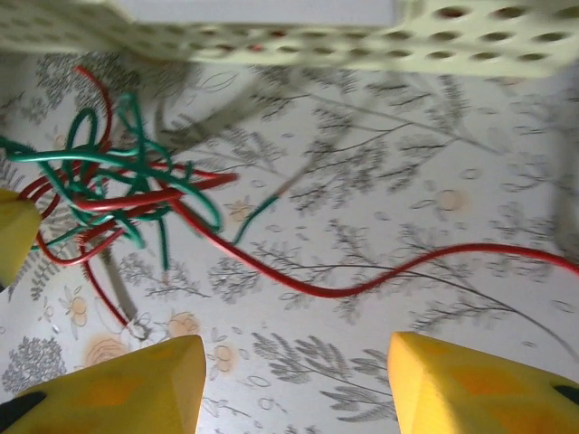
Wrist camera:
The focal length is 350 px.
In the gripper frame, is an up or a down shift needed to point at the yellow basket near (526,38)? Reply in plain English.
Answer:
In the gripper's own frame, the vertical direction toward the yellow basket near (526,38) is up.
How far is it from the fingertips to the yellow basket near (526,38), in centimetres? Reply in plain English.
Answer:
The distance from the fingertips to the yellow basket near (526,38) is 11.4 cm.
